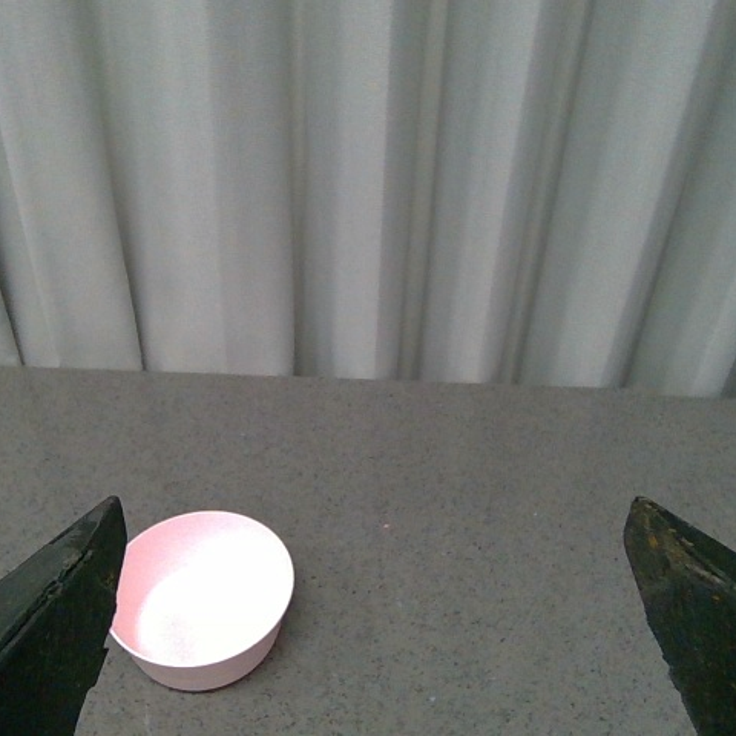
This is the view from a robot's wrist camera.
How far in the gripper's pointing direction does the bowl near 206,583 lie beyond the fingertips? 23.3 cm
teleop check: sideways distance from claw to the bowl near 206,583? 8.7 cm left
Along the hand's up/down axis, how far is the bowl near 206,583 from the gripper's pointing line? 28.5 cm down
